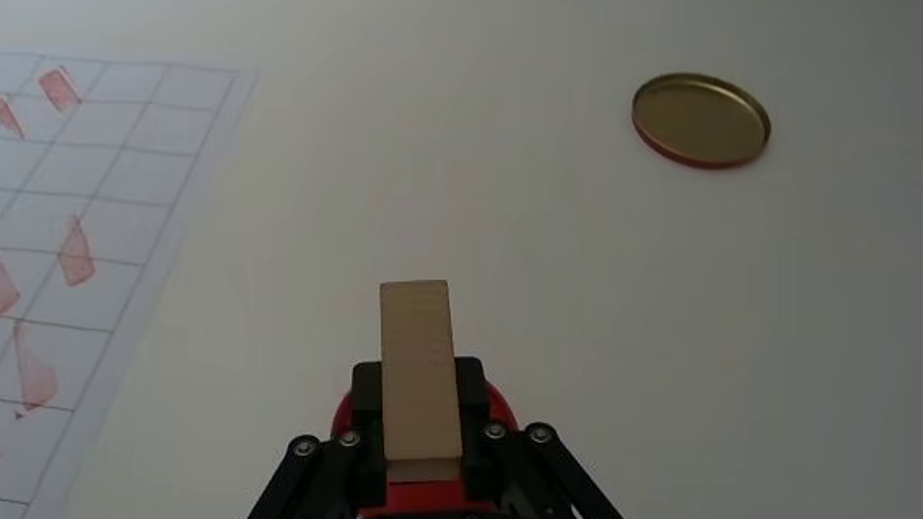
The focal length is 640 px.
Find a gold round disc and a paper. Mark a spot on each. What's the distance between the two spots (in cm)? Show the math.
Gold round disc: pixel (692, 117), depth: about 32.5 cm
Paper: pixel (41, 178), depth: about 30.5 cm
Offset in the image plane: about 32.2 cm
Depth offset = 32.5 - 30.5 = 2.0 cm
Total distance = sqrt(offset in the image plane^2 + depth offset^2) = sqrt(32.2^2 + 2.0^2) = 32.3 cm
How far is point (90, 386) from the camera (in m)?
0.241
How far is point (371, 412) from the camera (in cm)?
15.9
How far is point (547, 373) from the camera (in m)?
0.245
